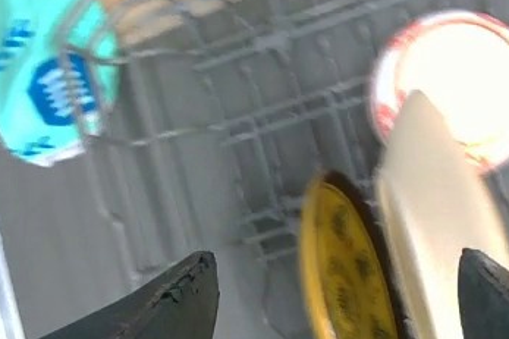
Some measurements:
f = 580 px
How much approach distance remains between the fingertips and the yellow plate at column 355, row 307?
The remaining forward travel before the fingers are even with the yellow plate at column 355, row 307 is 9 centimeters.
